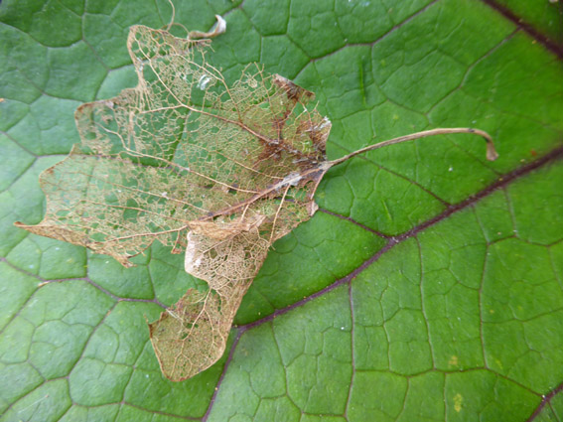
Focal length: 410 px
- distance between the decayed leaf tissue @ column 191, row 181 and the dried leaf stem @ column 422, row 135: 57 millimeters
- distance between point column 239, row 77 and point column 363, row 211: 46 millimeters
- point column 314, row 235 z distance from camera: 104 millimeters
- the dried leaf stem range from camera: 99 millimeters
